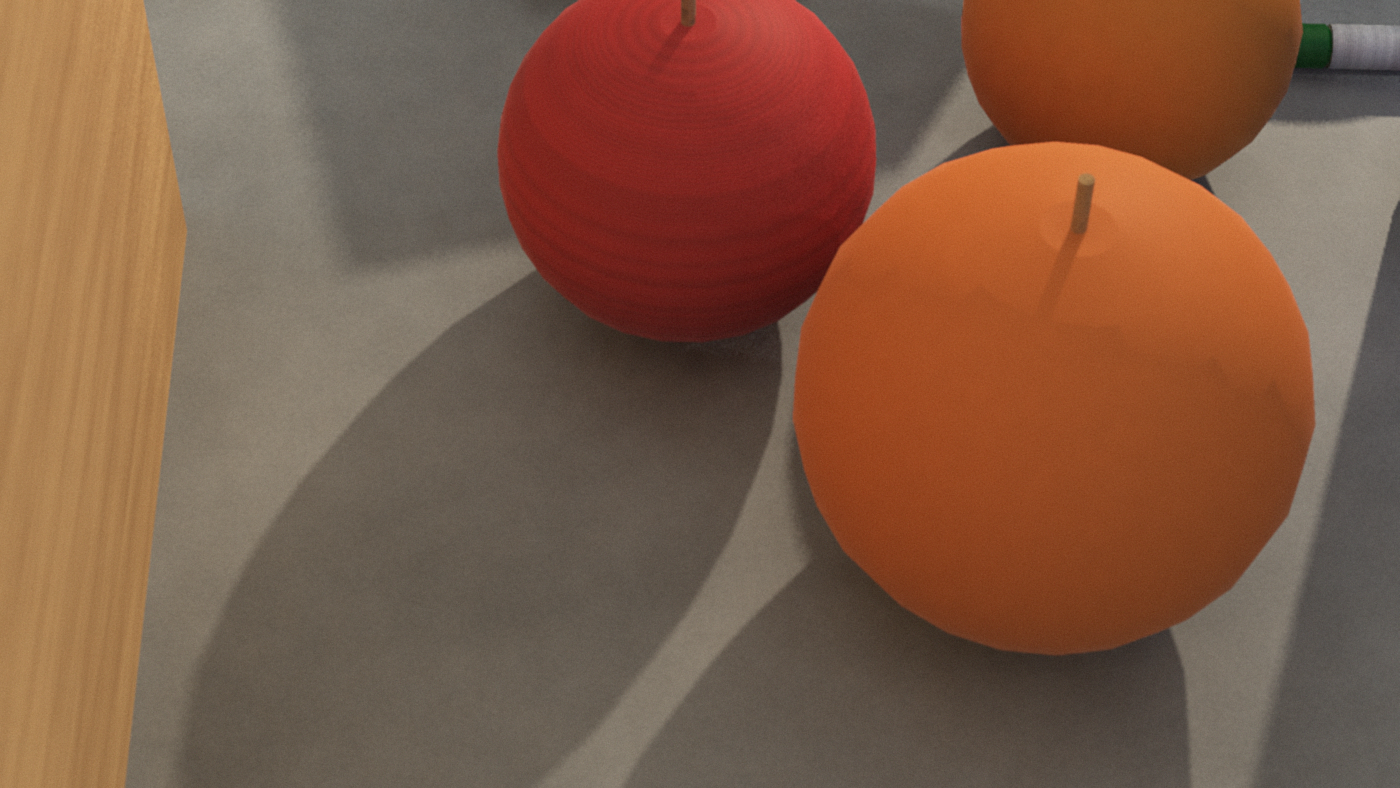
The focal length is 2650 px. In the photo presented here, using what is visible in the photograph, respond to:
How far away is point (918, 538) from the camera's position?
1.313 ft

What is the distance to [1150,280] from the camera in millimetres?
393

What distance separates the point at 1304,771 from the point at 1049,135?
0.128 m

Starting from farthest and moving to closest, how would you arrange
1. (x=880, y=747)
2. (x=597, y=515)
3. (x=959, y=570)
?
1. (x=597, y=515)
2. (x=880, y=747)
3. (x=959, y=570)

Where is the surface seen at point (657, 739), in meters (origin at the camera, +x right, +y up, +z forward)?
(-0.007, -0.056, 0.428)

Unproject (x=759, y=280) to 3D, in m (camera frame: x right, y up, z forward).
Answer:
(0.010, 0.019, 0.452)

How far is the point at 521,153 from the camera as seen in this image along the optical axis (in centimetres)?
45.5

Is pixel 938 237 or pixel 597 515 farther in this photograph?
pixel 597 515

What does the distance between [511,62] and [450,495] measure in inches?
4.47

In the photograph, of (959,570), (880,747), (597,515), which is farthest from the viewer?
(597,515)

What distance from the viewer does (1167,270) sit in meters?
0.395

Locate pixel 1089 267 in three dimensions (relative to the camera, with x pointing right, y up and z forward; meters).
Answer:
(0.058, 0.019, 0.393)

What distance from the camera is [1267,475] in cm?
40.0

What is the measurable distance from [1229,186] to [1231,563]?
0.422 ft

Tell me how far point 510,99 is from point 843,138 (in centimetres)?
5.9

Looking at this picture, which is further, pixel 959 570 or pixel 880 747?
pixel 880 747

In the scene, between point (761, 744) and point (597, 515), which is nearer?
point (761, 744)

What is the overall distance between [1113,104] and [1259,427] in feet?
0.323

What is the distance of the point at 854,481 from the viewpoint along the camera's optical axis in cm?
40.5

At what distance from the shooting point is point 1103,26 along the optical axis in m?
0.471

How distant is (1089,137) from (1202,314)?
0.315 ft

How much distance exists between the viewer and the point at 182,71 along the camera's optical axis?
53.4 cm

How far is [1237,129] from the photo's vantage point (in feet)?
1.591
